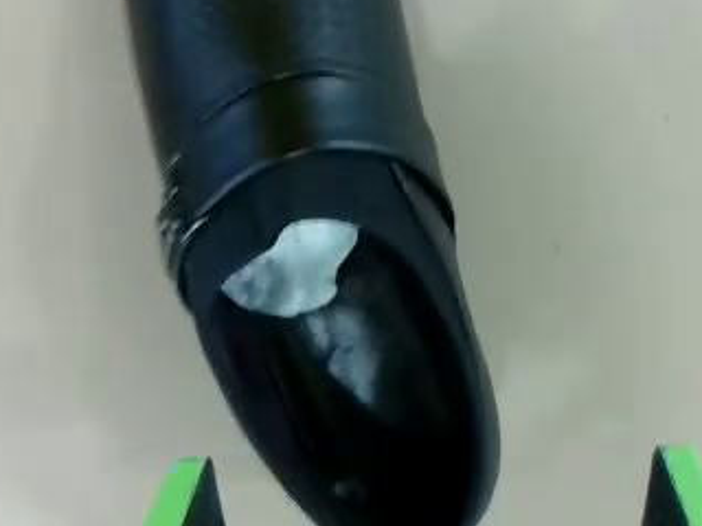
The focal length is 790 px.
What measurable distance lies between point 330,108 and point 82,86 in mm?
130

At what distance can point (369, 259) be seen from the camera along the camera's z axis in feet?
0.61

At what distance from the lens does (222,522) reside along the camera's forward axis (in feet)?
0.45

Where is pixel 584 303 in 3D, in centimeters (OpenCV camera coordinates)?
(8.5, 1.5, 28.1)

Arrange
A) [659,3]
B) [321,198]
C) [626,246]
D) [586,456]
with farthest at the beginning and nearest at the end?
[586,456] → [626,246] → [659,3] → [321,198]

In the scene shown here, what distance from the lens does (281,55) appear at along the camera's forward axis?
0.19 meters

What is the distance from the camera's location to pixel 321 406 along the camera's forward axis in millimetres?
198

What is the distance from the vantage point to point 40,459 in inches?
12.44

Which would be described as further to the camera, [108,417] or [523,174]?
[108,417]

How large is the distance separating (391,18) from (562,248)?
111mm

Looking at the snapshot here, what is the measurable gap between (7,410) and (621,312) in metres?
0.25

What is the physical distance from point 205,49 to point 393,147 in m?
0.06

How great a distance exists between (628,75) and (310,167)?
136 millimetres

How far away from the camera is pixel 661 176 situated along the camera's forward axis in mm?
266

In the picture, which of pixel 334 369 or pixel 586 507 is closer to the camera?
pixel 334 369

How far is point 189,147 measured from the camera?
0.20 m

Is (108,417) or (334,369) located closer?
(334,369)

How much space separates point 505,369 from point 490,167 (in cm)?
7.6

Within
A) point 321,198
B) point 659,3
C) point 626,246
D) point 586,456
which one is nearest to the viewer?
point 321,198

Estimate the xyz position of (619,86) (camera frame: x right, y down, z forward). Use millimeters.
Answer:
(92, -61, 258)

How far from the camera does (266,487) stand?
31.1 cm

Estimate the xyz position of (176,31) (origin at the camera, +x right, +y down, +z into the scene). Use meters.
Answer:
(-0.048, -0.063, 0.208)

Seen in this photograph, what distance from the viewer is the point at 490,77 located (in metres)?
0.26
